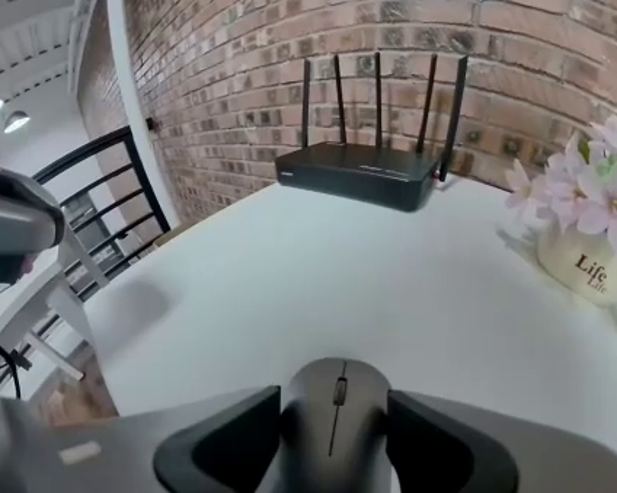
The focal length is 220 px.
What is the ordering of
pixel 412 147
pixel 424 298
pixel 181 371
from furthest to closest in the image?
pixel 412 147 → pixel 424 298 → pixel 181 371

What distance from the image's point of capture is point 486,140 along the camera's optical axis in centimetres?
34.1

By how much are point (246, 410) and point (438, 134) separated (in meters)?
0.539

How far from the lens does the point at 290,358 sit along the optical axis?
0.139 m

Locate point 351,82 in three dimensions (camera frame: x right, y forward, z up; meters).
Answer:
(0.089, 0.463, 0.391)

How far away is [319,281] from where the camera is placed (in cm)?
19.7

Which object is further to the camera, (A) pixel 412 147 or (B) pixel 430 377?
(A) pixel 412 147

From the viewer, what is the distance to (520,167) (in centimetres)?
15.8

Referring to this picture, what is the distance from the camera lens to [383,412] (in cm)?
8.3

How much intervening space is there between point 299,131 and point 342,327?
626 millimetres

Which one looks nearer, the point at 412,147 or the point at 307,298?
the point at 307,298

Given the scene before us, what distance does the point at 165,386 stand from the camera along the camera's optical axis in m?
0.128

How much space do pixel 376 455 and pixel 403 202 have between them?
0.909 feet

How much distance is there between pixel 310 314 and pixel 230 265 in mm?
110

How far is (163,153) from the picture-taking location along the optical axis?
1335 mm

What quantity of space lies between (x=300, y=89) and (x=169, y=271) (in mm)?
570

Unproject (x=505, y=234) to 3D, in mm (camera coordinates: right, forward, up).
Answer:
(262, 230, 26)

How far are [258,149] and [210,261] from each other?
0.649 m

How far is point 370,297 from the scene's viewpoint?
0.175 m

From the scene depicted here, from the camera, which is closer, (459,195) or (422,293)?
(422,293)

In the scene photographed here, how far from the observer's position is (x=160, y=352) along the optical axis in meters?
0.151

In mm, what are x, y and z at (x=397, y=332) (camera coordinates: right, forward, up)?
(66, 144, -62)

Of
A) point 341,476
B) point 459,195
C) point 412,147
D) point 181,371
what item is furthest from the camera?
point 412,147
